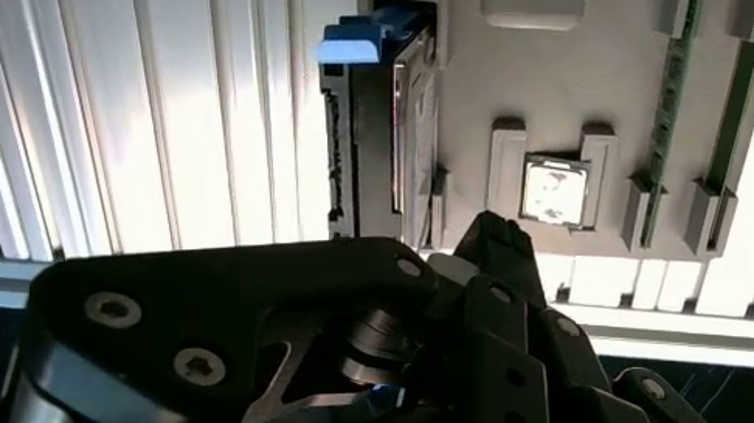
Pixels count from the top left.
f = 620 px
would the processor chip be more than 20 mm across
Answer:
yes
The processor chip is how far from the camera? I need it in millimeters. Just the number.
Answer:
330
